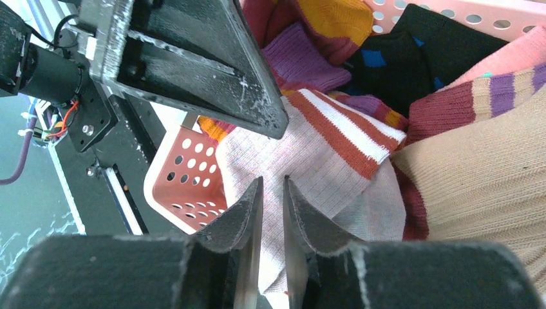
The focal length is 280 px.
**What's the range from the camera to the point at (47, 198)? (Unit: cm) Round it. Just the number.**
37

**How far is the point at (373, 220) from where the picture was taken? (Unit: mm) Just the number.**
154

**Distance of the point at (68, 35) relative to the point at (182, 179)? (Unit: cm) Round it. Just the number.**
34

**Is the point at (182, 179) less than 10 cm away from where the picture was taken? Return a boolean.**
false

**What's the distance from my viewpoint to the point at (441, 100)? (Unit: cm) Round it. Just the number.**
19

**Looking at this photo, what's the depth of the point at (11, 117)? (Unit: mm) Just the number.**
431

